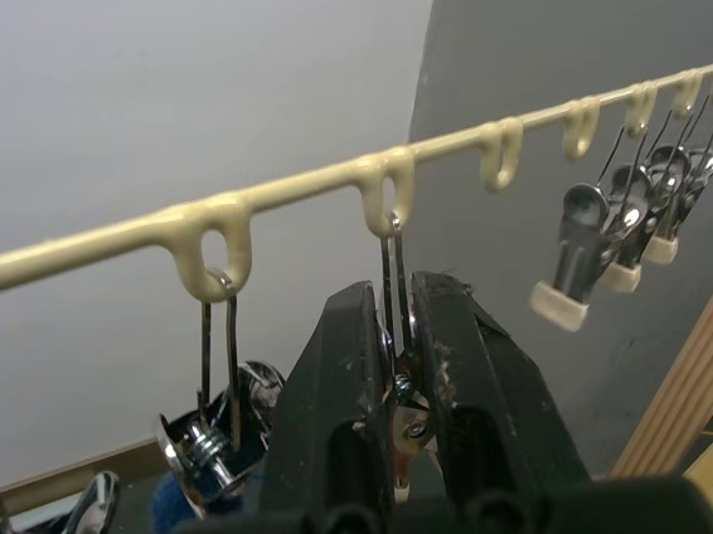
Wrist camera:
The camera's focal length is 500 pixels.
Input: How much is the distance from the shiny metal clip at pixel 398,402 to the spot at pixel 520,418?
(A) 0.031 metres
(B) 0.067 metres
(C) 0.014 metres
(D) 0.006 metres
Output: A
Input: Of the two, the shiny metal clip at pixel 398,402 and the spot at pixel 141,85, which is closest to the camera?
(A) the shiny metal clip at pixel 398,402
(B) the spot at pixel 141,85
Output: A
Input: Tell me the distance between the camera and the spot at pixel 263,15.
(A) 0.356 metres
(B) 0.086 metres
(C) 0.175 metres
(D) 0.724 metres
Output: D
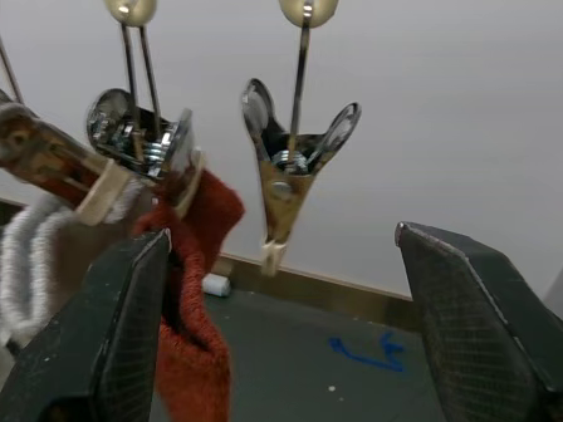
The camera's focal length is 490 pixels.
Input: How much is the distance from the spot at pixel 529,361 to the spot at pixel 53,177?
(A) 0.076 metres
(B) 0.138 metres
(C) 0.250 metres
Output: B
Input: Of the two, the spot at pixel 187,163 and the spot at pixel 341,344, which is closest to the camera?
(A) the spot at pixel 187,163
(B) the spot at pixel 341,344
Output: A
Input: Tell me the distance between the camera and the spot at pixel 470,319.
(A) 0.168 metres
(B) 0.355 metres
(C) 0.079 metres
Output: C
